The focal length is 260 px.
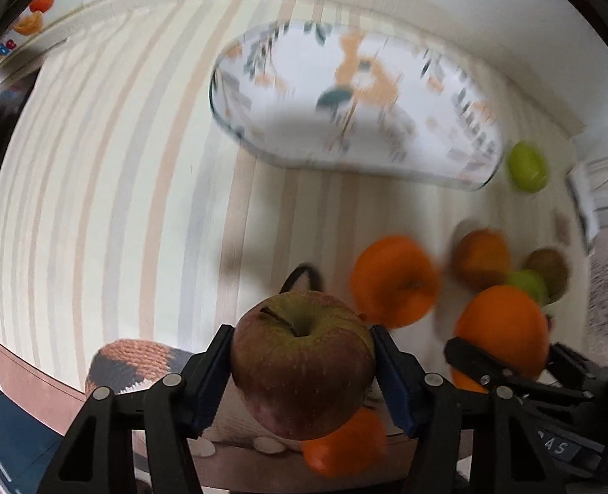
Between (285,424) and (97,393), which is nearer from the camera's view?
(97,393)

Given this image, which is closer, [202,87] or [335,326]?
[335,326]

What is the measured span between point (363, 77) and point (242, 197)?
14.9 centimetres

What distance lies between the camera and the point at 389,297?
13.8cm

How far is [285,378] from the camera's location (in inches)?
3.18

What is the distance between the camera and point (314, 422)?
0.081 m

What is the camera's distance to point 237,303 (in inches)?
6.52

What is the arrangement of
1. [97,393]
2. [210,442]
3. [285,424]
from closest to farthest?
[97,393] → [285,424] → [210,442]

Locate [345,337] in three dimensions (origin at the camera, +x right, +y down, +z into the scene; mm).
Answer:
(16, 34, 93)

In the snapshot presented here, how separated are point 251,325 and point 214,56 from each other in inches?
9.13

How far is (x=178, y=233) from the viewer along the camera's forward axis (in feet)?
0.540

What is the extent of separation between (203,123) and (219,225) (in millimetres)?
84

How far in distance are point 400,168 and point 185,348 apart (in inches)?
7.95

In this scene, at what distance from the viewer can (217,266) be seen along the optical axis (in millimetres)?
166

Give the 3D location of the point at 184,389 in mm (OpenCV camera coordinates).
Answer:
(-40, 47, 70)

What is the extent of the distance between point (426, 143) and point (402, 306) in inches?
5.49

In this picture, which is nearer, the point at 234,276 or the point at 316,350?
the point at 316,350

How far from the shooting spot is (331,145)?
0.573 feet

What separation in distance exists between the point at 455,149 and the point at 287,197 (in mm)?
157

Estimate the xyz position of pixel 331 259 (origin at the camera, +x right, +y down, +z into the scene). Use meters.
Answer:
(0.019, 0.008, 0.176)

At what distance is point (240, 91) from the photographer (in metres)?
0.169

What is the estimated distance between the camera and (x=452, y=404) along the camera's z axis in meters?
0.059

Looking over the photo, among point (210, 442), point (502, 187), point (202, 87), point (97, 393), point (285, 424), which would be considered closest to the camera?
point (97, 393)
